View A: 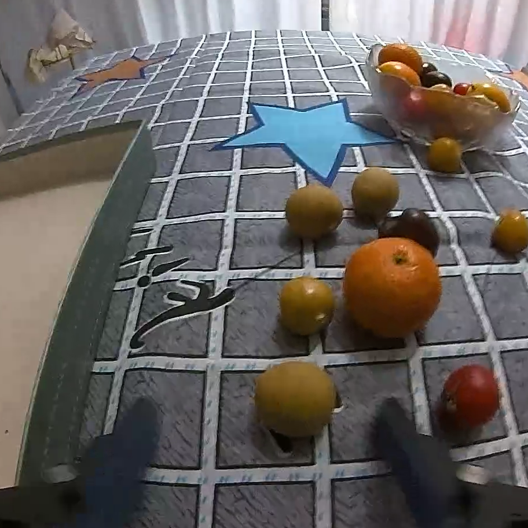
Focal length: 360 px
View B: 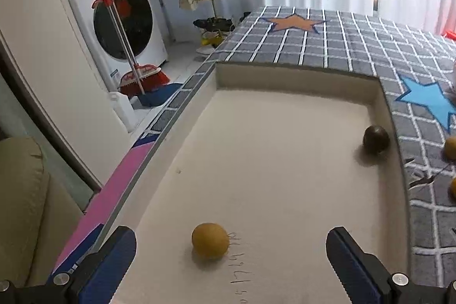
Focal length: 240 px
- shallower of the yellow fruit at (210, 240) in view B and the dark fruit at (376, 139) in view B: The yellow fruit
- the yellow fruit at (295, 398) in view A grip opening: 0.03 m
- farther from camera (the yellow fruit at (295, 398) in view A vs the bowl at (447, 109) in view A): The bowl
